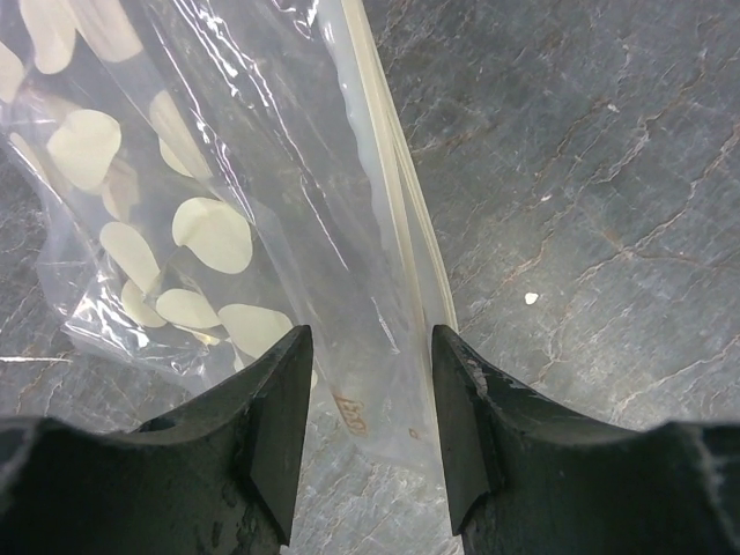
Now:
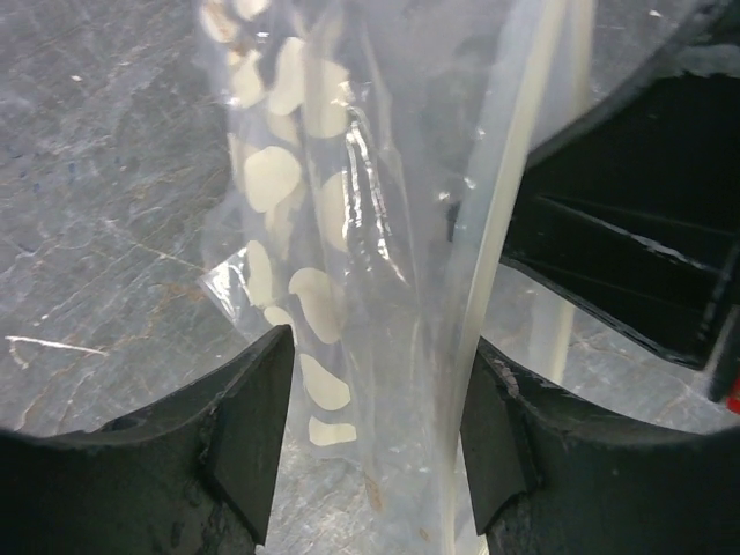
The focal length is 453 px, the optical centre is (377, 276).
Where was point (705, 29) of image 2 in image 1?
moved
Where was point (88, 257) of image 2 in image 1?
[27, 257]
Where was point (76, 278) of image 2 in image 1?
[21, 283]
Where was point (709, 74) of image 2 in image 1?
moved
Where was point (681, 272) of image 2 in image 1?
moved
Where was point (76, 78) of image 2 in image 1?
out of view
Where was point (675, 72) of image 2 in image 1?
moved
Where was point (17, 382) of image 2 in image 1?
out of view
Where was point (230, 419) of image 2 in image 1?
on the gripper
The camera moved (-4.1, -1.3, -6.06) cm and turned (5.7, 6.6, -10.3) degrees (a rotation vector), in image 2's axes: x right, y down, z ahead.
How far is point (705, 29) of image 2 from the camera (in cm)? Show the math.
Match in image 1: it moved, so can't triangulate
Estimated depth ≈ 7.5 cm
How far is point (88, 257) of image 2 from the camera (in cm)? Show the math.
Match in image 1: (27, 257)
Lens distortion: small
With the camera's turn undone = (27, 257) rotated by (-5.7, -6.6, 10.3) degrees = (-56, 229)
Shift in x = -56 − 88 = -144 px
Pixels from centre = -56 − 377 = -433 px
Depth = (focal length × move right − pixels from centre × move ahead) / shift = (453 × (-4.1) − (-433) × (-6.06)) / (-144) = (-1857.3 − 2623.98) / (-144) = -4481.28 / (-144) = 31.1 cm
